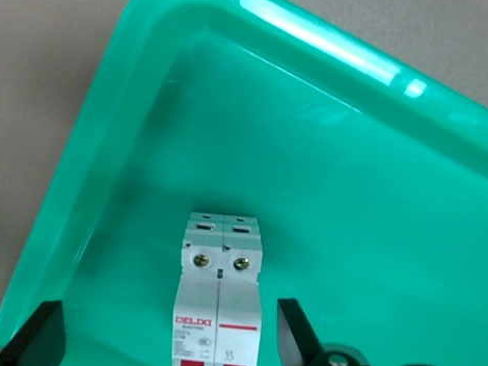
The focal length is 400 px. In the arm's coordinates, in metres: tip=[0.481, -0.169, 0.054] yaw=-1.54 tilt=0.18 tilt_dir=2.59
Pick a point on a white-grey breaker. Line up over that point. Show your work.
White-grey breaker: pixel (215, 323)
Spot straight below the gripper: (170, 310)
Gap right in the image ≈ 0.019 m
Gap up in the image ≈ -0.001 m
Image right, in the arm's axes = (cos(yaw), sin(yaw)) = (cos(-1.54), sin(-1.54)) = (0.031, -1.000)
Image up, in the arm's axes = (-sin(yaw), cos(yaw)) = (1.000, 0.031)
Move = gap right × image right + gap up × image up = 0.019 × (0.031, -1.000) + (-0.001) × (1.000, 0.031) = (0.000, -0.019) m
Target = tip + move = (0.481, -0.169) + (0.000, -0.019) = (0.481, -0.188) m
Distance to move = √(0.000² + (-0.019)²) = 0.019 m
Lined up before the move (within 0.02 m)? 0.019 < 0.02, so yes
